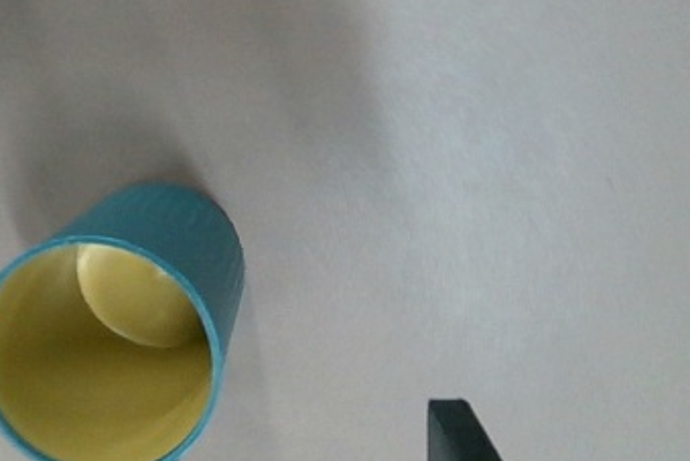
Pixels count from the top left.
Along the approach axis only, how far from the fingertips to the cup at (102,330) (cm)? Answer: 15.5 cm.
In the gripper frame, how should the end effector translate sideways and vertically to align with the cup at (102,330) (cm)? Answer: Left 4.8 cm and down 4.1 cm.
